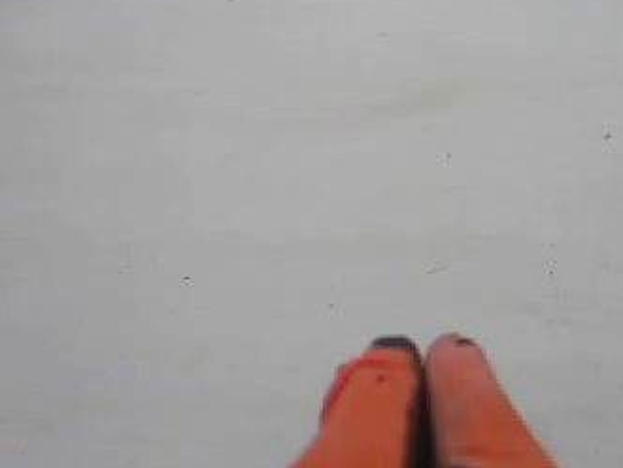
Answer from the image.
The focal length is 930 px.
Input: Can you tell how far pixel (176,121) is from the camera? Round it.
Output: 51 cm
Input: Can you tell how far pixel (506,280) is from the camera? Round it.
Output: 39 cm
Input: Can you tell how far pixel (267,370) is from the camera? Round it.
Output: 36 cm
Input: Can you tell how far pixel (535,72) is from the camera? Round it.
Output: 52 cm
Input: Can you tell how far pixel (469,193) is from the camera? Round it.
Output: 44 cm
Input: Can you tell how far pixel (180,423) is from the camera? Round it.
Output: 35 cm
Input: Find the distance between pixel (17,355) and the camera. Round it.
Output: 38 cm
Input: Find the distance between pixel (535,72) and pixel (267,370). Round it.
Output: 26 cm
